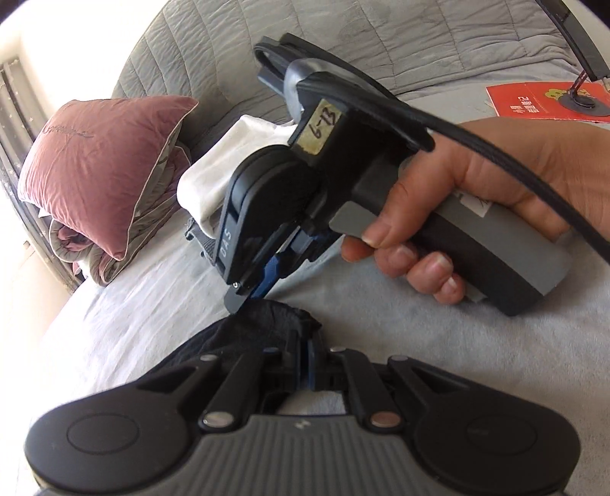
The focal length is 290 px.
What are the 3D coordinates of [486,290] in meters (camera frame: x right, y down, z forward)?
(0.081, 0.009, 0.107)

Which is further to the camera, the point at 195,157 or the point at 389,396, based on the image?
the point at 195,157

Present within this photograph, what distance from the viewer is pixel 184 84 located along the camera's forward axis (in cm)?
70.3

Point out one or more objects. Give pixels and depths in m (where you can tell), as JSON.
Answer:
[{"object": "pink pillow", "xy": [99, 164], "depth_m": 0.474}, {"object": "quilted grey headboard", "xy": [381, 50], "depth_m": 0.414}, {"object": "red card", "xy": [534, 101]}]

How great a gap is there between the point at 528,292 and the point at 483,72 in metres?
0.483

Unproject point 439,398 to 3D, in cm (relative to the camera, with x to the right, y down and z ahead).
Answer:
(3.7, 3.4, 6.4)

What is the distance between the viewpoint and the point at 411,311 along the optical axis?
0.141 m

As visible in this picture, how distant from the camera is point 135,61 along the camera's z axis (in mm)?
737

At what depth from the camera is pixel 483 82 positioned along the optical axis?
1.076 feet

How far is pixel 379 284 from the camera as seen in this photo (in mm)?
169

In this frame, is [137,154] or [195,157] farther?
[195,157]

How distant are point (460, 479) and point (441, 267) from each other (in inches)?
3.56

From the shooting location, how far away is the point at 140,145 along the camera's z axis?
19.72 inches

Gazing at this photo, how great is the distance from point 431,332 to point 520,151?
91 mm

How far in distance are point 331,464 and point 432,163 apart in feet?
0.343

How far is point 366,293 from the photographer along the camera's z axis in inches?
6.66

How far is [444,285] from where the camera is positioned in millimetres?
116

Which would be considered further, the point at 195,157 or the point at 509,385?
the point at 195,157
